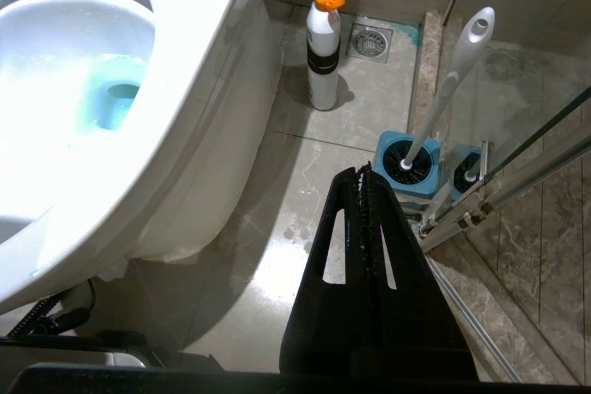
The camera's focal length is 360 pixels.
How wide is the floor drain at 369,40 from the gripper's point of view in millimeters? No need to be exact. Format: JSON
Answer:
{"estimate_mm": 94}
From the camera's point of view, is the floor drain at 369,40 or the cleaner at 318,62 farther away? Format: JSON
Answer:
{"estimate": "floor drain"}
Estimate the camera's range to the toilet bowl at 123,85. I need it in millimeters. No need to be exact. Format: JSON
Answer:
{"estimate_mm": 530}
